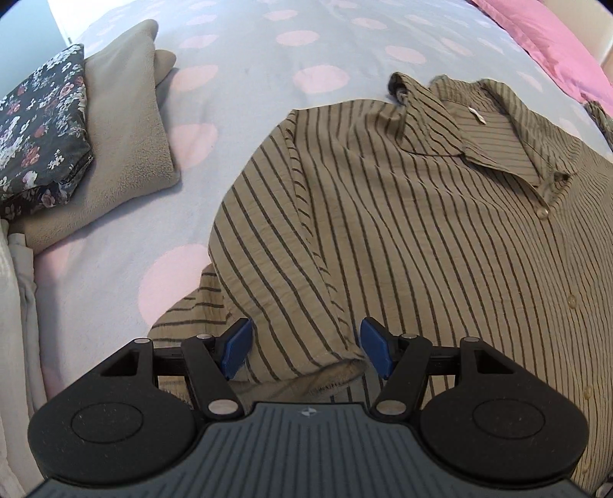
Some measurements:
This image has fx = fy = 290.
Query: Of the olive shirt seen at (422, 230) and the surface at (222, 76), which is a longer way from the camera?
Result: the surface at (222, 76)
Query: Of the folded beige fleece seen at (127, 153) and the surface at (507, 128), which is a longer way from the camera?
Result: the surface at (507, 128)
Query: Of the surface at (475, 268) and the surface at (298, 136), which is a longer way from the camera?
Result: the surface at (298, 136)
